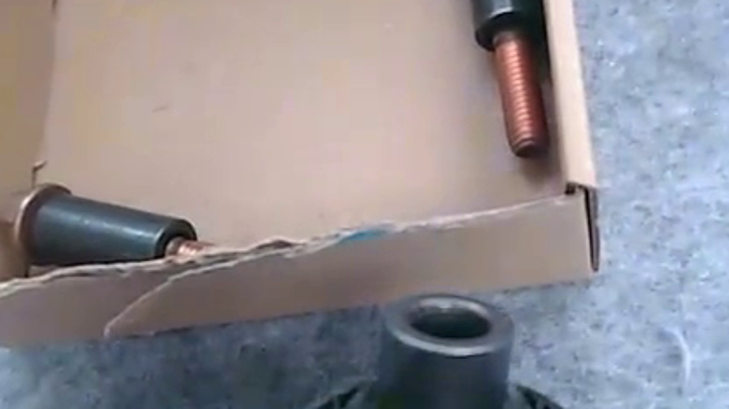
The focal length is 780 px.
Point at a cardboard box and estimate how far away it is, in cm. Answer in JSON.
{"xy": [211, 32], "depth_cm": 22.0}
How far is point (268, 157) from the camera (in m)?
0.203
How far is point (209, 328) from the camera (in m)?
0.193
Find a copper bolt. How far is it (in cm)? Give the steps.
Pixel: (521, 93)
Edge pixels: (510, 32), (531, 158)
Size in the image = √((531 − 510)² + (158 − 32)²) = 128 px
True size ≈ 3.1 cm
Distance from the camera = focal length × true size ÷ size in the image = 780 × 3.1 ÷ 128 = 18.9 cm
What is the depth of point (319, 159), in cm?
20.1
